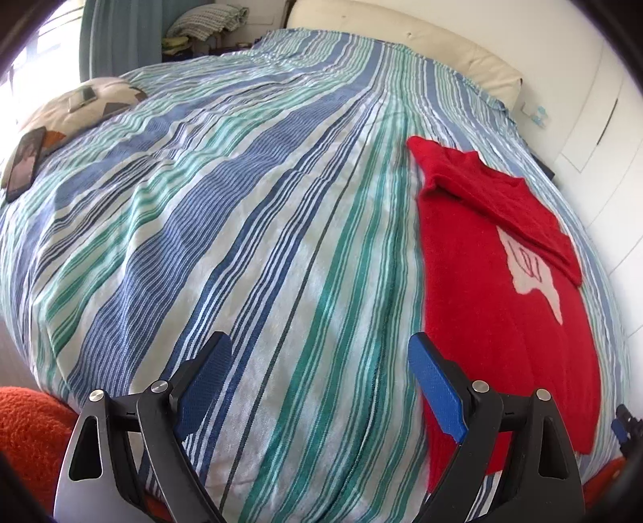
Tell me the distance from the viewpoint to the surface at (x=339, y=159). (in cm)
Somewhere near 27.4 cm.
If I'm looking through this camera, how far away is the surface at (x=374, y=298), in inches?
About 6.7 in.
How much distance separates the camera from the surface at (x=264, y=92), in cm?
It's roughly 40.5 cm from the lens.
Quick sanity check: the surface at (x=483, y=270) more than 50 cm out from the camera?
no
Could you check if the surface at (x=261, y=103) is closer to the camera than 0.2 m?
no
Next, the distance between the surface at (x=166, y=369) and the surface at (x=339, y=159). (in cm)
~26.9 cm
